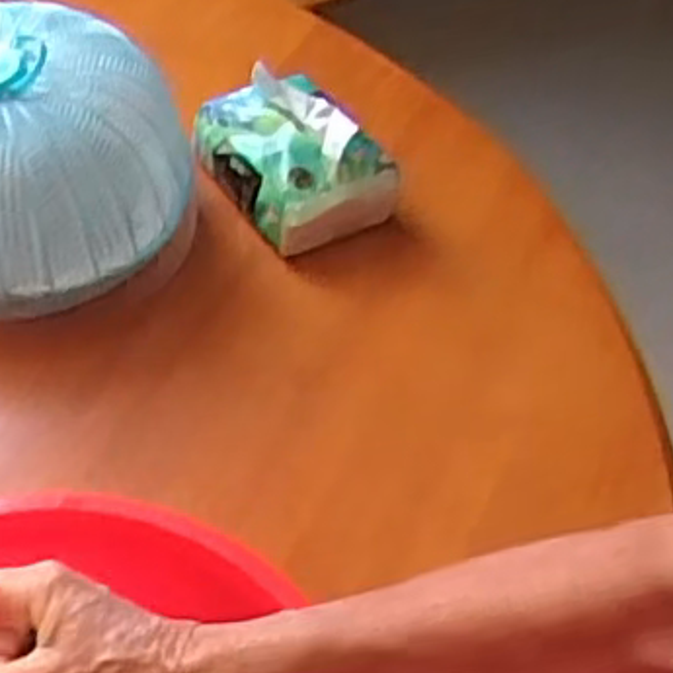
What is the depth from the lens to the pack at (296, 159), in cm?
86.5
